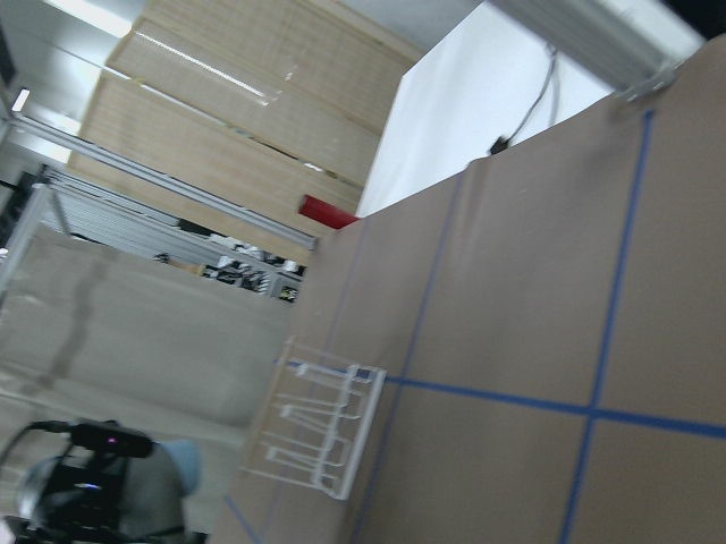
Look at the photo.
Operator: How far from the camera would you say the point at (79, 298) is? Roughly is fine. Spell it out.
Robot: one hundred fifty-three centimetres
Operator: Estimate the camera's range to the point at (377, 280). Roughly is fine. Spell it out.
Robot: eighty-seven centimetres
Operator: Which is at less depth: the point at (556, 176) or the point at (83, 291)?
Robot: the point at (556, 176)
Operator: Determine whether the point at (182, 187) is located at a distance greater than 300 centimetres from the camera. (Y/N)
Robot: N
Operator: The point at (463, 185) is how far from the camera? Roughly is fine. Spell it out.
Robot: seventy-nine centimetres
